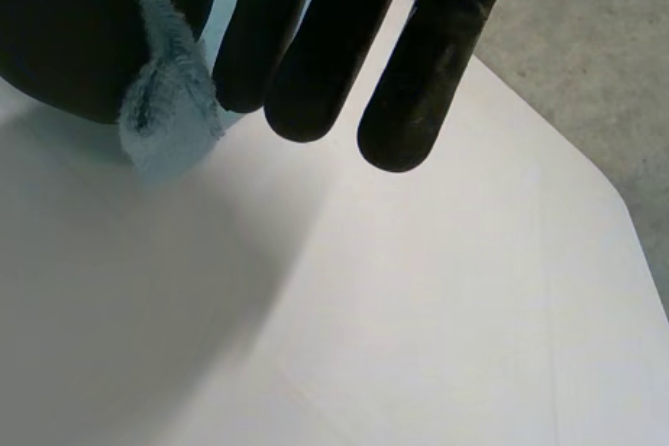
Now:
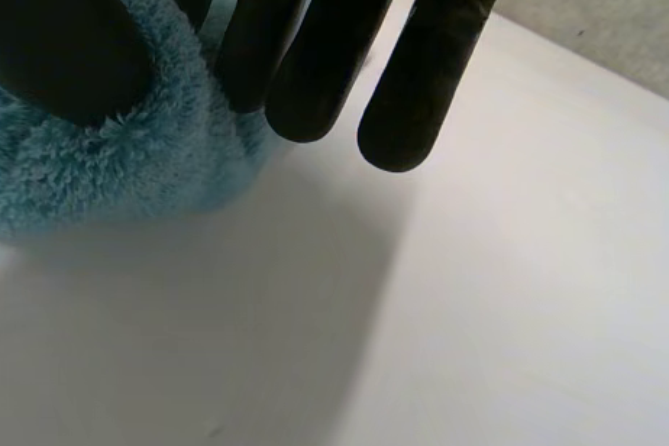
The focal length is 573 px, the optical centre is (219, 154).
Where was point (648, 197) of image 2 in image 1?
hidden
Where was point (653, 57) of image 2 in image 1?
[503, 45]
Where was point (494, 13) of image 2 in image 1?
out of view
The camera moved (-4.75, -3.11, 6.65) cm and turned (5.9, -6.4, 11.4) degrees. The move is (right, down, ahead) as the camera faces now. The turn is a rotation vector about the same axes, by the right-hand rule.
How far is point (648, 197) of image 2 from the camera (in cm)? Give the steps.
Match in image 1: hidden, so can't triangulate
Estimated depth ≈ 26.9 cm
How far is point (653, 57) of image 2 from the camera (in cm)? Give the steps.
Match in image 1: (503, 45)
Lens distortion: too large to triangulate
Estimated depth ≈ 50.8 cm
